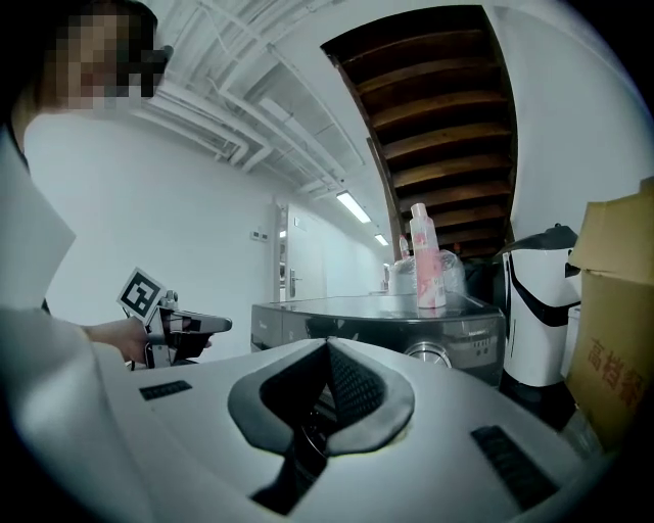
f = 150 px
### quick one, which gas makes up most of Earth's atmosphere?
Nitrogen

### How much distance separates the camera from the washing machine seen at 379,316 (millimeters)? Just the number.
219

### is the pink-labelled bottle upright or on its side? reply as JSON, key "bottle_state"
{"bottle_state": "upright"}

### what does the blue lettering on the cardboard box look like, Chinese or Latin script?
The lettering is red, not blue, and it's in Chinese characters.

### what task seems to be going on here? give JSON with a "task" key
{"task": "a person using handheld grippers near a grey appliance, possibly to handle a bottle"}

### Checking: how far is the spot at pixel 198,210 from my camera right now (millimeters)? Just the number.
1096

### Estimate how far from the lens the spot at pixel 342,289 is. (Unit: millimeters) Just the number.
3006

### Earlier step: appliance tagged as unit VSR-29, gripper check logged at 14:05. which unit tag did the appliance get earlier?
VSR-29

